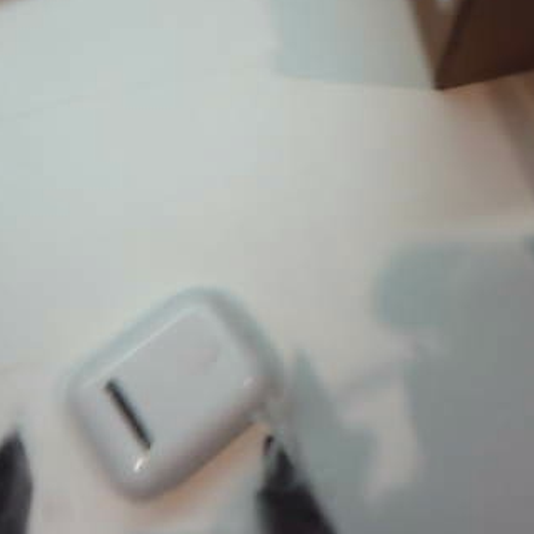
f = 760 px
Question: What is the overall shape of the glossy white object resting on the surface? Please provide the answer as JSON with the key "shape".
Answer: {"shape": "rounded rectangle"}

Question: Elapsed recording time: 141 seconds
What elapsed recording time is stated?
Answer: 141 seconds

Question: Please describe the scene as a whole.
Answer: A glossy white case, resembling one for wireless earphones, lies on a pale surface, with the dark tips of a gripper visible at the bottom of the view. Soft grey shadows fall across the right side of the surface, and part of a brown object appears in the upper right corner. The image is somewhat blurry.

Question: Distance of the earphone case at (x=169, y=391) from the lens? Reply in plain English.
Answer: Roughly 9 inches from the viewpoint.

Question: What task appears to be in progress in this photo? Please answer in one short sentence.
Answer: The gripper appears to be positioned to pick up a white earphone case.

